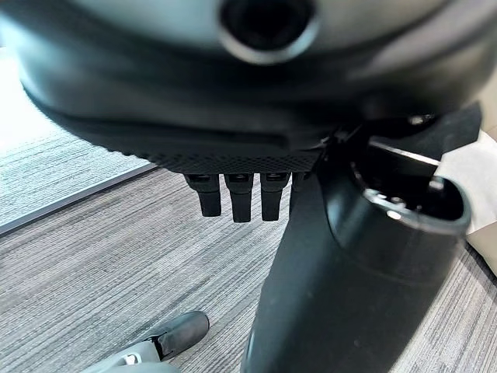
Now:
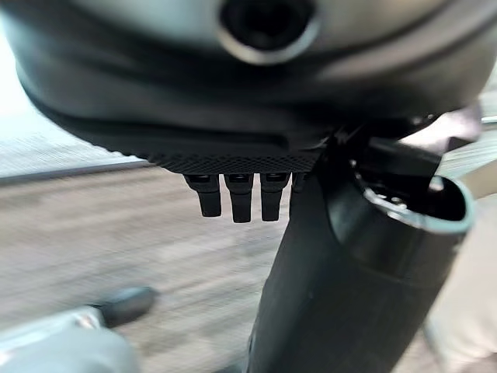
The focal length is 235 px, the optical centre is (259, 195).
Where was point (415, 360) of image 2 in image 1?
hidden
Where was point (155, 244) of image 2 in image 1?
[166, 258]
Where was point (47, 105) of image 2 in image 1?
on the gripper
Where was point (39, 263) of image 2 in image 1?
[58, 320]
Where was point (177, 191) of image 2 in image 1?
[166, 203]
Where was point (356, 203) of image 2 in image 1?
on the gripper
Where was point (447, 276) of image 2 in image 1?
on the gripper
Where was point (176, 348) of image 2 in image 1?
[224, 339]
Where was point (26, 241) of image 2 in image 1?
[35, 305]
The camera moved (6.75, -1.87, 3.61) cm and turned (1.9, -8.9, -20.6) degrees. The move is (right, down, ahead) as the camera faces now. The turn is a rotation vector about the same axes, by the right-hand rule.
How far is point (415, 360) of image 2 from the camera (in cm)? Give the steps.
Match in image 1: hidden, so can't triangulate
Depth by eye: about 63.6 cm
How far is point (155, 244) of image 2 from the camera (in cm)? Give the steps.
Match in image 1: (166, 258)
Lens distortion: small
With the camera's turn undone = (166, 258) rotated by (-1.9, 8.9, 20.6) degrees = (188, 234)
Parallax in x = 188 - 155 = 33 px
Pixels from centre = 188 - 259 = -71 px
Depth = (focal length * move right - pixels from centre * move ahead) / parallax = (235 * 6.75 - (-71) * 3.61) / 33 = (1586.25 - (-256.31)) / 33 = 1842.56 / 33 = 55.8 cm
